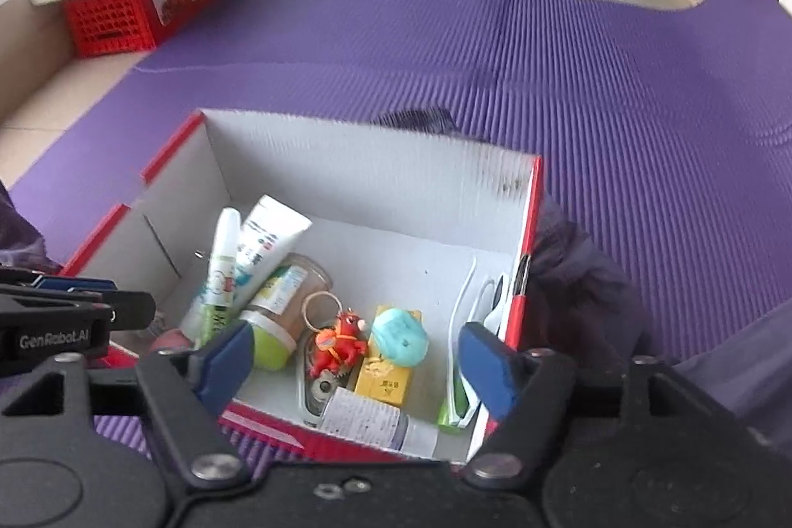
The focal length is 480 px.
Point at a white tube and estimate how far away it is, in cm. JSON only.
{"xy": [267, 240], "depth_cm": 34.5}
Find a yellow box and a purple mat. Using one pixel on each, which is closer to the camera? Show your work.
Yellow box: at (385, 380), depth ≈ 29.0 cm
Purple mat: at (593, 58), depth ≈ 63.4 cm
Comparison: 29.0 < 63.4
Answer: yellow box
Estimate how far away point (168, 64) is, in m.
0.750
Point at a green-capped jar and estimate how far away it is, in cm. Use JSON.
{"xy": [274, 326], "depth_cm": 31.1}
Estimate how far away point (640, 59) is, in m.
0.625
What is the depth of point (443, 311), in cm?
35.8
